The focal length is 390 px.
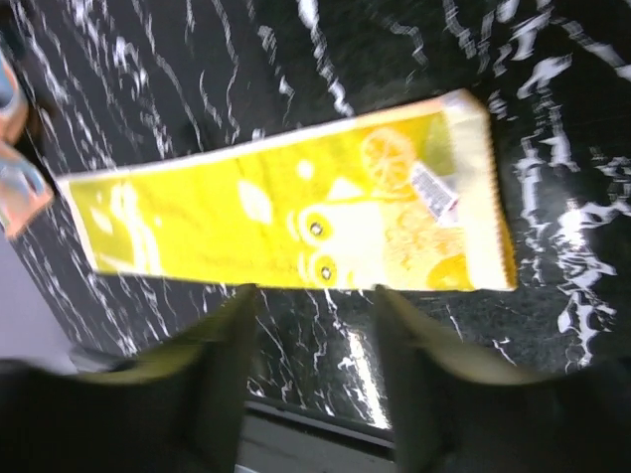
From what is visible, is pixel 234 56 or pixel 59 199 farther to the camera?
pixel 59 199

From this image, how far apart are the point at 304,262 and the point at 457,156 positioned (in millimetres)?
153

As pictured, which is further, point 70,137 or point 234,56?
point 70,137

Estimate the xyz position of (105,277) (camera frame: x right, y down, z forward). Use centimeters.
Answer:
(-29.6, 5.8, 54.7)

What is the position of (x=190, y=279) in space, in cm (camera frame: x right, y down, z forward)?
(-13.8, 4.8, 42.9)

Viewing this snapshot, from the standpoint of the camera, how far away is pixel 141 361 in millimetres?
77

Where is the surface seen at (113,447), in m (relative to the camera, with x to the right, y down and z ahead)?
(-0.026, 0.027, 0.049)

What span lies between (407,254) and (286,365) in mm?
213

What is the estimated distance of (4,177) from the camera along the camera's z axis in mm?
540

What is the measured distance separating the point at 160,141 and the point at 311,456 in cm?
39.1

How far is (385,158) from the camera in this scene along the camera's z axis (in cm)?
24.3

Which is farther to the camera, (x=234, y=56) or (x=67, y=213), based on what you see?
(x=67, y=213)

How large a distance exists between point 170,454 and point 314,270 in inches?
9.99

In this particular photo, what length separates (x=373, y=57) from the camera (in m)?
0.224

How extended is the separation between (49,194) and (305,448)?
46.1cm

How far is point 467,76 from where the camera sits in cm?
20.3

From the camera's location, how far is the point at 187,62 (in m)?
0.299

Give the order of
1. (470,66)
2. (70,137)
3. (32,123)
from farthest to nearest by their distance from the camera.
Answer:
1. (32,123)
2. (70,137)
3. (470,66)

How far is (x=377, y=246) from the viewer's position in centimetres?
27.6

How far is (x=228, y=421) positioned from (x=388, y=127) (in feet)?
0.623

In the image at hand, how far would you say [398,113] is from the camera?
0.228m

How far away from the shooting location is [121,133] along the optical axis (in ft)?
1.252

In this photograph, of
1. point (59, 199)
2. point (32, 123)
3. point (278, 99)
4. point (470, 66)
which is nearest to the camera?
point (470, 66)
